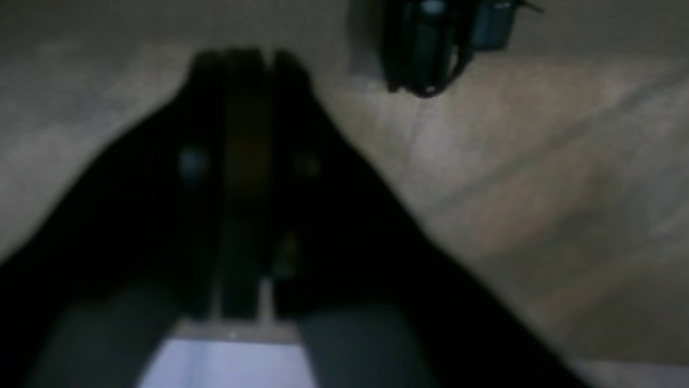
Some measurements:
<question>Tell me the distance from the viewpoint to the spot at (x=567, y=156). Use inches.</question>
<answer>Its depth is about 34.4 inches.</answer>
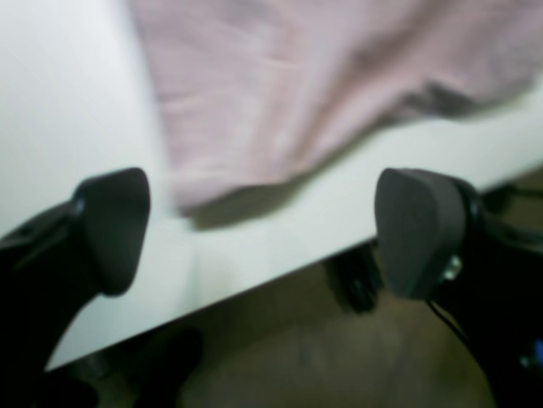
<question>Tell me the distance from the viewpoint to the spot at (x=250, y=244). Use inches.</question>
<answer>Its depth is about 7.7 inches.</answer>
